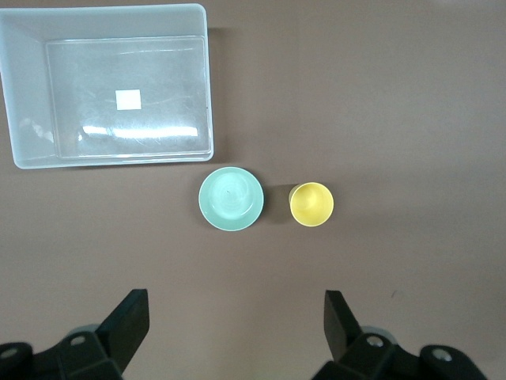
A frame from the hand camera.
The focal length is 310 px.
How much left-right adjustment before the fingers are lined up with the mint-green bowl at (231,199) (cm)? Round it.

4 centimetres to the left

Gripper needs to face the yellow cup. What's the shift across and up/down (cm)? Round it.

11 centimetres to the right, then 1 centimetre up

How far is the mint-green bowl from me, looking through this camera (cm)? Round it.

61 centimetres

In its own camera frame, must the tool tip rise or drop to point straight at the mint-green bowl?

up

How far off is the yellow cup from whoever took this picture (cm)? Round it.

57 centimetres

